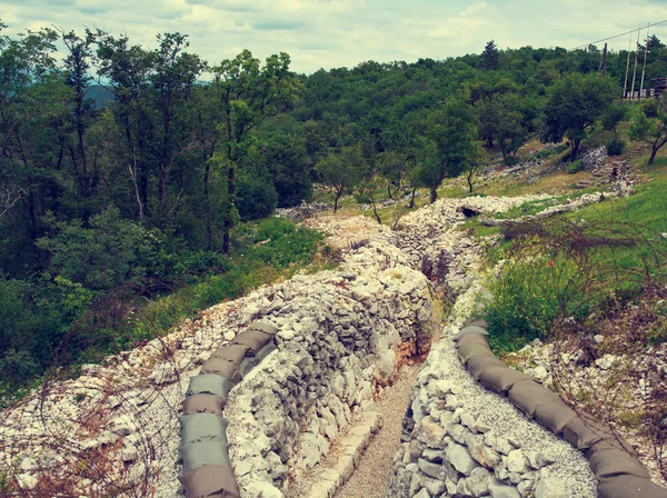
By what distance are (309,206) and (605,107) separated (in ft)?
87.4

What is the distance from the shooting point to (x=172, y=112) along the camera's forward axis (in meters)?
26.0

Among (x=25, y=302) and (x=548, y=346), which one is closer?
(x=548, y=346)

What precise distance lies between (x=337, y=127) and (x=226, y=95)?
47.1 metres

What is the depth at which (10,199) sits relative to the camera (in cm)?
2373

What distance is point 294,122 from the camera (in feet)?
236

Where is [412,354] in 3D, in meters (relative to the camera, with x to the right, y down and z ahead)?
(2.80, 3.70, 18.23)

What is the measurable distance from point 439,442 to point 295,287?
7550 mm

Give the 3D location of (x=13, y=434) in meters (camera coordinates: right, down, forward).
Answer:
(-7.03, 4.07, 11.40)

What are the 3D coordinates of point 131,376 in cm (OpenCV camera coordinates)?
(-527, 332, 1352)

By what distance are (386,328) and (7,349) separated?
12.6 metres

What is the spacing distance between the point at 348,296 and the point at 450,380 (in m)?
5.74

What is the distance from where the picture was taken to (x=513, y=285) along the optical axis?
44.3 ft

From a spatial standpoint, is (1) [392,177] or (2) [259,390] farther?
(1) [392,177]

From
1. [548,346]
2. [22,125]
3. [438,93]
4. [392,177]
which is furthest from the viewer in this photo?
[438,93]

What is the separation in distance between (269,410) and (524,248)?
8979 millimetres

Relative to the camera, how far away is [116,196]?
27094 millimetres

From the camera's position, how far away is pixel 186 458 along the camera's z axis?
30.1ft

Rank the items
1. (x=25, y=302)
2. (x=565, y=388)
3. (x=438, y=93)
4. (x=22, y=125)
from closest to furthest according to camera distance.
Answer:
1. (x=565, y=388)
2. (x=25, y=302)
3. (x=22, y=125)
4. (x=438, y=93)

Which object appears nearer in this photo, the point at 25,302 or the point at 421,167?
the point at 25,302

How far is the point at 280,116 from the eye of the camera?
74.9 meters

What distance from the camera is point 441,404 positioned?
10883mm

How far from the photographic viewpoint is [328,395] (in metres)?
13.9
